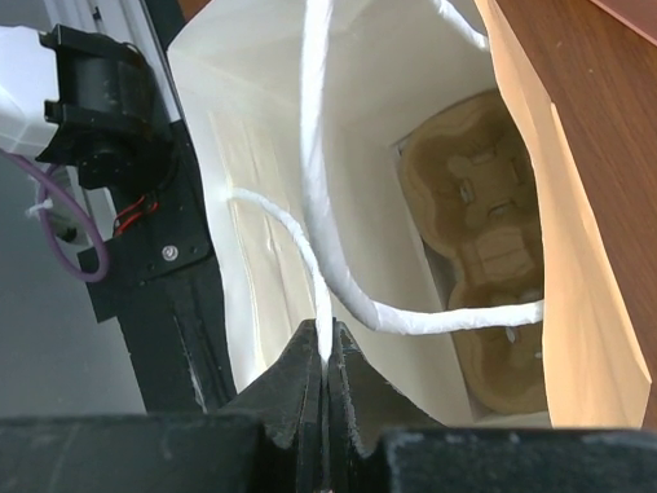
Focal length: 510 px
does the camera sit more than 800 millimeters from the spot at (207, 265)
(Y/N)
N.
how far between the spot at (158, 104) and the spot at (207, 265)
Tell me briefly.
It's about 158 millimeters.
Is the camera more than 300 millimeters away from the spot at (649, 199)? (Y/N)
Y.
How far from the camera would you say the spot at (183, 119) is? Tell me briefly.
Close to 465 millimeters.
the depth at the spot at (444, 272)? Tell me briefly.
Roughly 408 millimeters from the viewpoint.
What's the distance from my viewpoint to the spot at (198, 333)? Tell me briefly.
That's 427 millimeters.
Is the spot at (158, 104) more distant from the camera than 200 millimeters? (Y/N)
Y.
